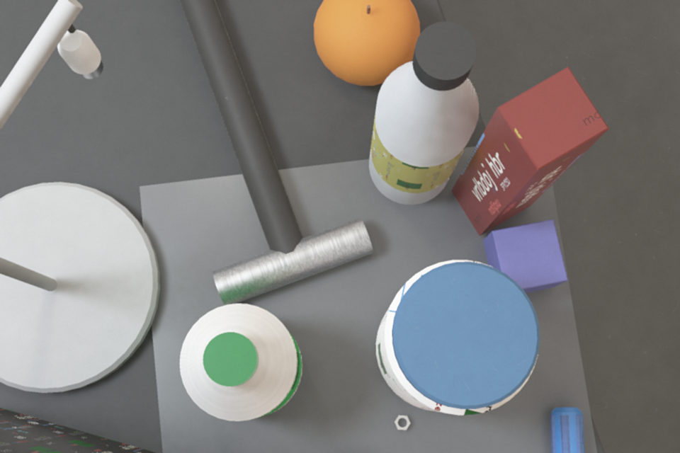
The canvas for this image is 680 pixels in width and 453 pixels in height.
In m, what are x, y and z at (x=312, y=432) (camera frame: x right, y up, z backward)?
(-0.019, -0.143, -0.653)

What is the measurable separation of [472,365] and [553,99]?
0.148m

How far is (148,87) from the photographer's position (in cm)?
69.8

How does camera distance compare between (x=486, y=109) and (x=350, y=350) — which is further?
(x=486, y=109)

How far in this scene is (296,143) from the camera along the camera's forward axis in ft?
2.265

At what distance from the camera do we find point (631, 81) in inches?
63.48

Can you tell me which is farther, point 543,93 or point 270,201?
point 270,201

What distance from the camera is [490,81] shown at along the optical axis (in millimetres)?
1612

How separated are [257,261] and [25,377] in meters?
0.178

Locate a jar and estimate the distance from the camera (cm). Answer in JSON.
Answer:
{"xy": [458, 339], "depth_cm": 51.2}

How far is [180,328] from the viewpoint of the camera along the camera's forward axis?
0.665 metres

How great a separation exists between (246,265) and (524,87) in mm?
1067

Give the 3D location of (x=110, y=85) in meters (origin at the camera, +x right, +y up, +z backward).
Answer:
(-0.170, 0.104, -0.698)

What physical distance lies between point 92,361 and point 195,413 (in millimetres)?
80

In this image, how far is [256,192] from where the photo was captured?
65.9cm

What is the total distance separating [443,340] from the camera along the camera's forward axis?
0.511 meters

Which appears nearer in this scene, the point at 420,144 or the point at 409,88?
the point at 409,88

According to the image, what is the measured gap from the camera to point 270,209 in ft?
2.148

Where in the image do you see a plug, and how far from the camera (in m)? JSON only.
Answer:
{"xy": [81, 54], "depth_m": 0.433}
